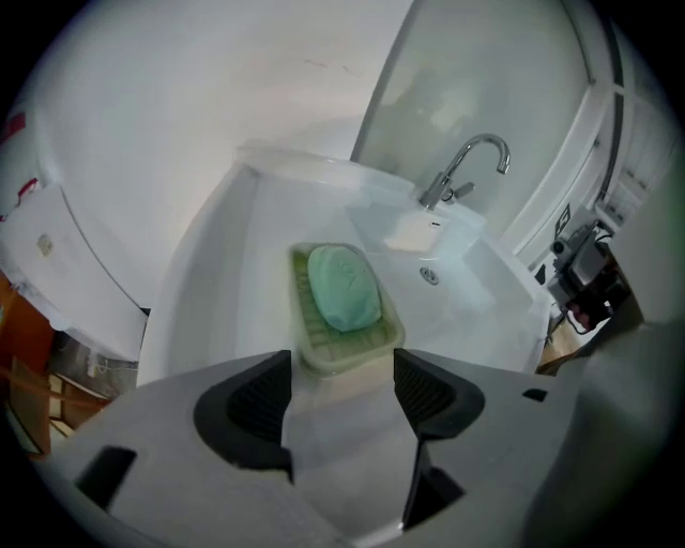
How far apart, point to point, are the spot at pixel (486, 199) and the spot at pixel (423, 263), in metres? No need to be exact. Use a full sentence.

In the real scene, the spot at pixel (486, 199) and the spot at pixel (423, 263) are separated by 0.75 m, point to point.

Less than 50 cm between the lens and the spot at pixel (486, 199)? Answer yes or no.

no

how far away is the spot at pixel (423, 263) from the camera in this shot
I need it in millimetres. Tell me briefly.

The spot at pixel (423, 263) sits 462 mm from the camera.

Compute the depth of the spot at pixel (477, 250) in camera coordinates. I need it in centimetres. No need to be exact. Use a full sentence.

The camera sees the spot at pixel (477, 250) at a depth of 52 cm.

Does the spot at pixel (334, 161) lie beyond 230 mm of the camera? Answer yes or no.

yes

